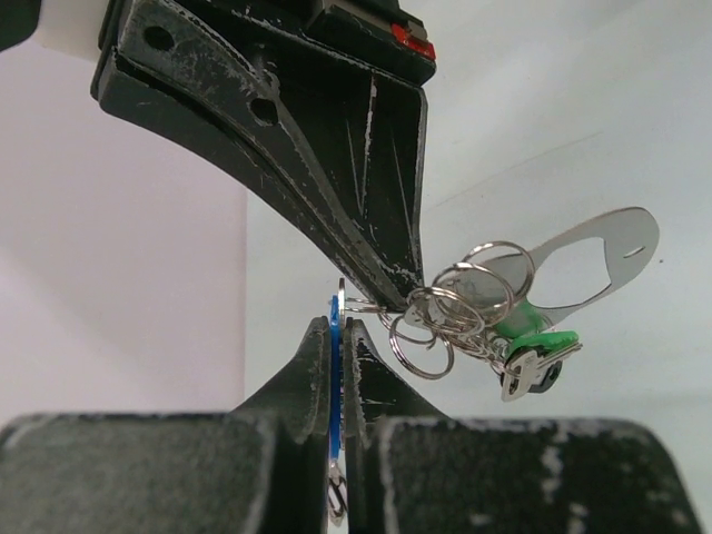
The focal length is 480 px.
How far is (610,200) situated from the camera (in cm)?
37.8

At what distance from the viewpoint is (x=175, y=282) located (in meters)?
0.762

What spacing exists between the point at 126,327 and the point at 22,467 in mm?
743

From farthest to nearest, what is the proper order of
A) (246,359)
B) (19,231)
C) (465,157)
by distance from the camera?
(246,359)
(19,231)
(465,157)

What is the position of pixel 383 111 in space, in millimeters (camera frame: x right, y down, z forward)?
(10, -55, 171)

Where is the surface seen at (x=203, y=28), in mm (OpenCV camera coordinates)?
(-40, -63, 125)

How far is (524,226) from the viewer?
1.419 feet

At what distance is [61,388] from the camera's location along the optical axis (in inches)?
24.70

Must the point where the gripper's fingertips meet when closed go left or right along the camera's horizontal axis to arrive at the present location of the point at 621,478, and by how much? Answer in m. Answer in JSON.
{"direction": "right", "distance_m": 0.022}

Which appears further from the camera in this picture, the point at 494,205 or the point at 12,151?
the point at 12,151

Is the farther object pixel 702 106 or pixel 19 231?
pixel 19 231

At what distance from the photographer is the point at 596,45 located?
0.404 meters

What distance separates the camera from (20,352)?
0.607 metres

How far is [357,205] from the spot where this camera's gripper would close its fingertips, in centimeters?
4.1

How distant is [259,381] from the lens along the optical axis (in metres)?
0.749

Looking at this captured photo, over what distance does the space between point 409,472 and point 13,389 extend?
2.385 feet

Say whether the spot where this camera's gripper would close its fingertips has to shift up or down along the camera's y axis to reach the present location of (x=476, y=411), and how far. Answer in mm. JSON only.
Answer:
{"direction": "down", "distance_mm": 114}

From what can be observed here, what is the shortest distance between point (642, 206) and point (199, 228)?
2.162ft

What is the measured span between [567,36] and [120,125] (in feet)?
2.174

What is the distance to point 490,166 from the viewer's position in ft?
1.543

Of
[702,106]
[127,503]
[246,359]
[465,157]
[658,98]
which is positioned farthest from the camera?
[246,359]

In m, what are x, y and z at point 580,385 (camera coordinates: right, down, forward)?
(0.175, 0.093, 0.376)

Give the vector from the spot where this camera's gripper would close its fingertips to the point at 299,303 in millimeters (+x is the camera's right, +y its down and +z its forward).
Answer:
(-77, 33, 543)

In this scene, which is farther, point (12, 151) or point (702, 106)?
point (12, 151)

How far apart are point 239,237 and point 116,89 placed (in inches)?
28.63

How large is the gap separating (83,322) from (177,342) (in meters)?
0.136

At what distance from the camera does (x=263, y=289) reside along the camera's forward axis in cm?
78.2
